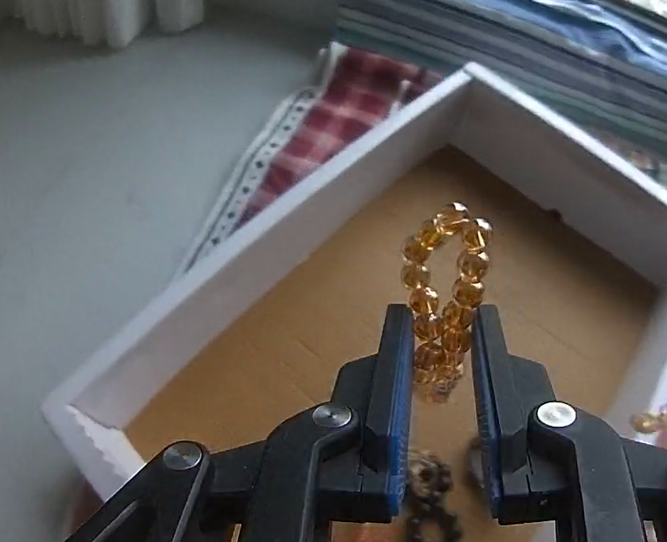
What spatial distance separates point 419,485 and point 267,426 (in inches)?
4.78

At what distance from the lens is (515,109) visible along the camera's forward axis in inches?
17.19

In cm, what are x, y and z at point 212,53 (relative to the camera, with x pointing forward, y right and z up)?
(60.6, -17.5, 28.2)

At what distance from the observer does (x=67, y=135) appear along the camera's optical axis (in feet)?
1.704

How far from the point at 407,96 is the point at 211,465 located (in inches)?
21.07

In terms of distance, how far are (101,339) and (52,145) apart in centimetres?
26.2

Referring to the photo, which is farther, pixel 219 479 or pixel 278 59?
pixel 278 59

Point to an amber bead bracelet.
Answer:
(449, 281)

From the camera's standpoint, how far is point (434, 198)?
0.487 meters

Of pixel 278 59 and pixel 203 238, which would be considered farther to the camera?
pixel 278 59

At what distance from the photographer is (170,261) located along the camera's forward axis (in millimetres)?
448

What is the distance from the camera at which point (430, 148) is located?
50.1cm

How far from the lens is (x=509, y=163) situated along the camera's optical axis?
0.487 meters

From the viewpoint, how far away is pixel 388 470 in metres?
0.078

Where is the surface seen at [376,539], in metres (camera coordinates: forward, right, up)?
(0.326, 0.021, -0.200)

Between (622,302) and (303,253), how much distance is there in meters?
0.318

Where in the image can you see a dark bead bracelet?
(431, 512)

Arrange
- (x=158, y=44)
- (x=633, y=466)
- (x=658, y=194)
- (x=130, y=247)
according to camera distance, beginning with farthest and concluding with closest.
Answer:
(x=158, y=44)
(x=130, y=247)
(x=658, y=194)
(x=633, y=466)

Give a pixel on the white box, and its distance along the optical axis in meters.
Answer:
[252, 241], 0.339 meters

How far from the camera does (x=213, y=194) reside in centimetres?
48.9
